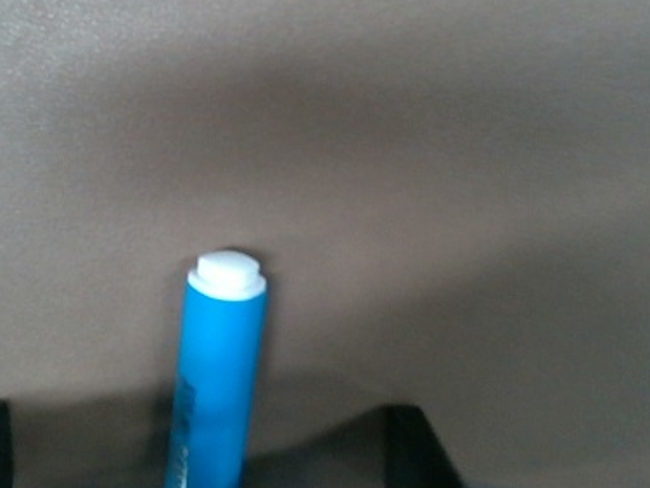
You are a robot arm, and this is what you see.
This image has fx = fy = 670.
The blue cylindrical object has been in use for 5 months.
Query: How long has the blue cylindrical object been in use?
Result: 5 months
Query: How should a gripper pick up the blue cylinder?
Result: Gently, across its narrow sides
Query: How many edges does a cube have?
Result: A cube has twelve edges.
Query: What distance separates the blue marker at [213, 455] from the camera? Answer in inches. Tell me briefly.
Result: Roughly 5.4 inches from the viewpoint.
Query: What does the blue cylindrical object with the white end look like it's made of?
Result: It seems to be made of plastic.
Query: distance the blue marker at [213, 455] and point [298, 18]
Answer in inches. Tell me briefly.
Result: 3.5 inches
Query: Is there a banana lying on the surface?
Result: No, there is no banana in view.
